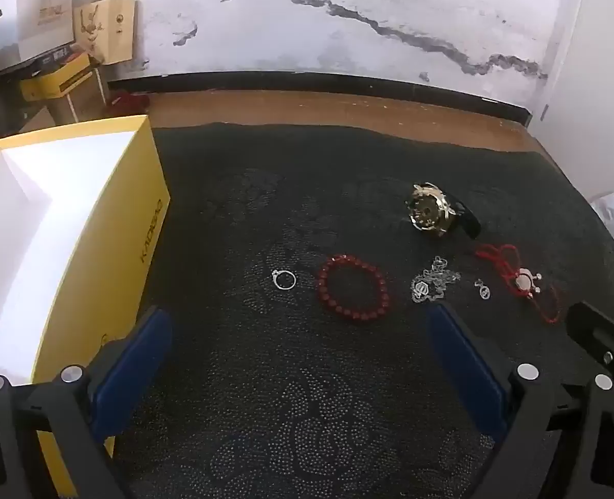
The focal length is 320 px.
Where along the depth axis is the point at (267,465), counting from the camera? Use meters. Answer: 0.184 m.
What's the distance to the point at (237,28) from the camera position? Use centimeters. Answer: 118.8 cm.
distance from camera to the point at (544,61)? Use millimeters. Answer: 1187 mm.
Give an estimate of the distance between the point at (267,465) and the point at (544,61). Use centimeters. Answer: 210.8 cm.
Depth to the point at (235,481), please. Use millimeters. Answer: 174 mm.
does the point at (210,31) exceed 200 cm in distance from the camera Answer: Nope.
